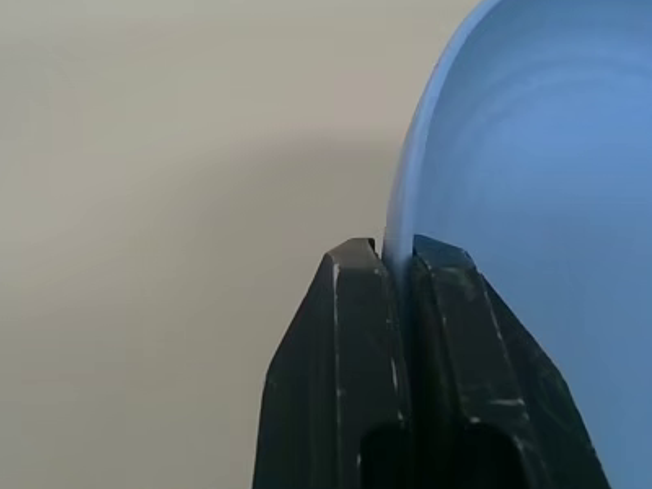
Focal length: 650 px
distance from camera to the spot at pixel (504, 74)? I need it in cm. It's roughly 14.7 centimetres from the lens.
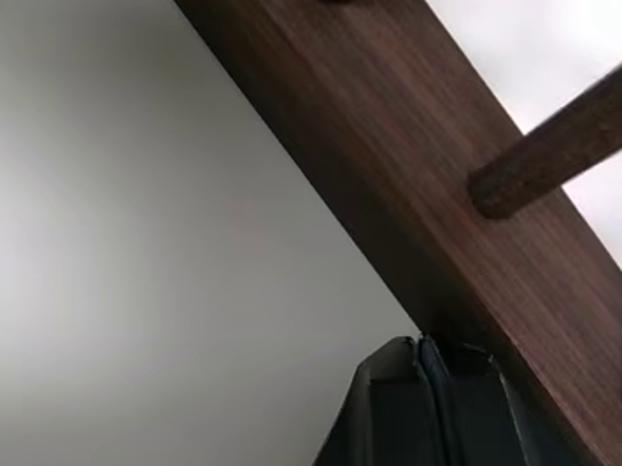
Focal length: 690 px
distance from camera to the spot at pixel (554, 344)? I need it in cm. It's roughly 8.5 centimetres from the lens.
